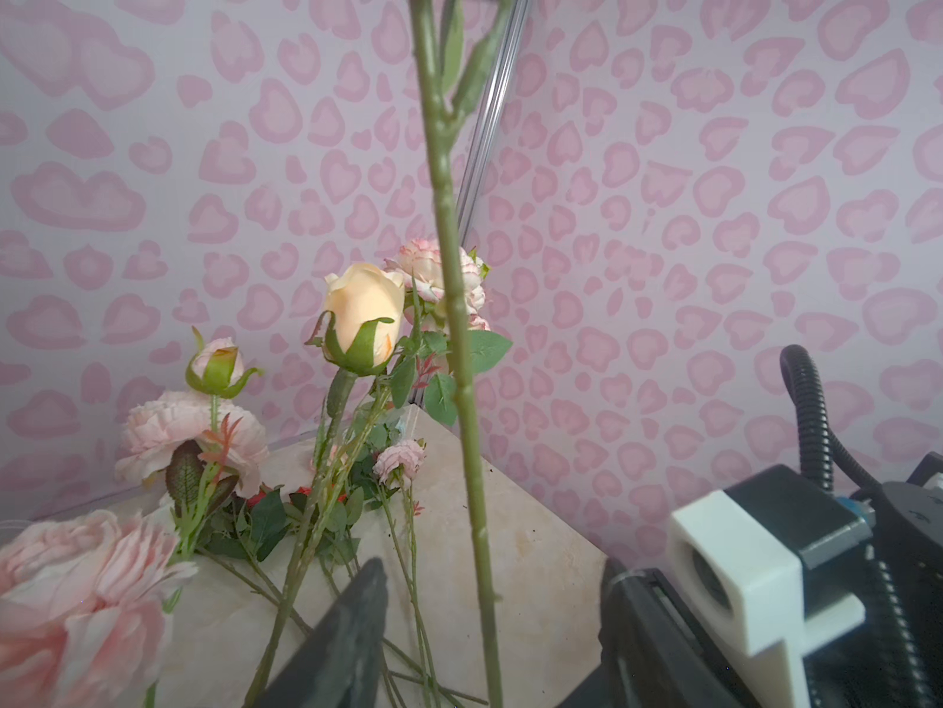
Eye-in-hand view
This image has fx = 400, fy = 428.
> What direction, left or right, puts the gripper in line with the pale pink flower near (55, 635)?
left
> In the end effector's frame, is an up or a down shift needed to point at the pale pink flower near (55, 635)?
down
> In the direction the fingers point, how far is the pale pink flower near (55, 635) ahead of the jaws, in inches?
1
